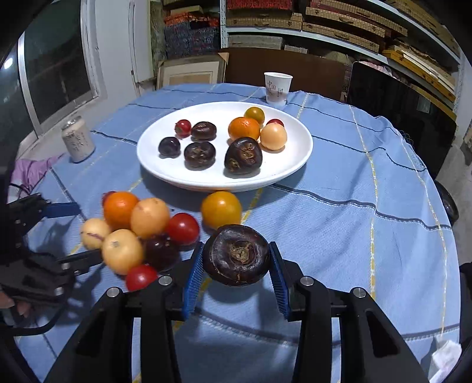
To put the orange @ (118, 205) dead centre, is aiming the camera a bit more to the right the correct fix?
No.
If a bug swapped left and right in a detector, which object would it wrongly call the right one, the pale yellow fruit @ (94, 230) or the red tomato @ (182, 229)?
The pale yellow fruit.
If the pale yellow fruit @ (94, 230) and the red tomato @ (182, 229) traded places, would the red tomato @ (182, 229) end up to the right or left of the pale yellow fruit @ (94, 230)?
Left.
